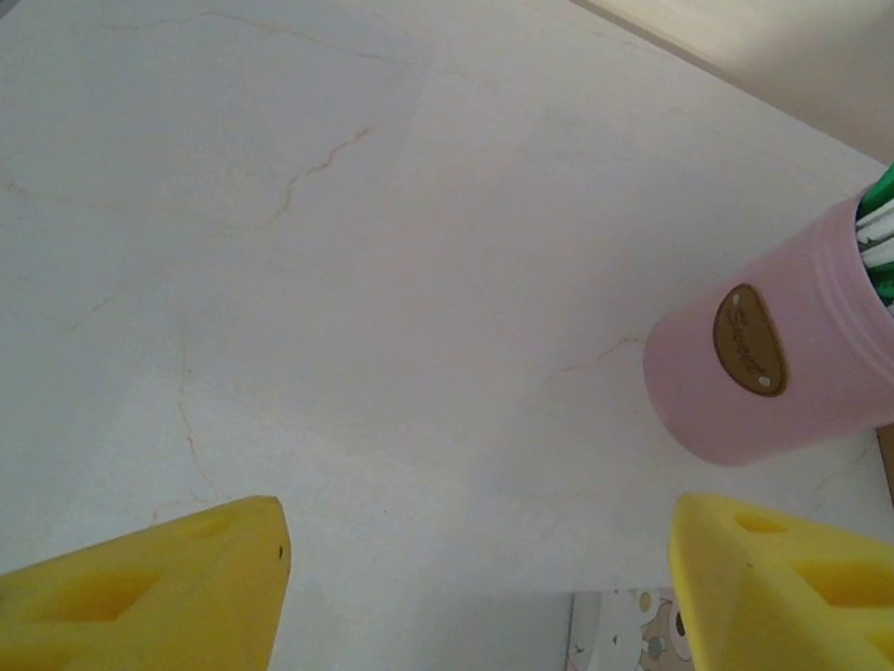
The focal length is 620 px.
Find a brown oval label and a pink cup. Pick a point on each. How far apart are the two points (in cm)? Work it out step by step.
Brown oval label: pixel (745, 340), depth ~ 30.5 cm
Pink cup: pixel (791, 359), depth ~ 28.4 cm
Gap across the image ~ 1.4 cm
Depth gap = 30.5 - 28.4 = 2.1 cm
Distance = sqrt(gap across the image**2 + depth gap**2) = sqrt(1.4**2 + 2.1**2) = 2.5 cm
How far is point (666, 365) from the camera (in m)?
0.360
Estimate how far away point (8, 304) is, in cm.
27.8
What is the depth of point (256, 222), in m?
0.337
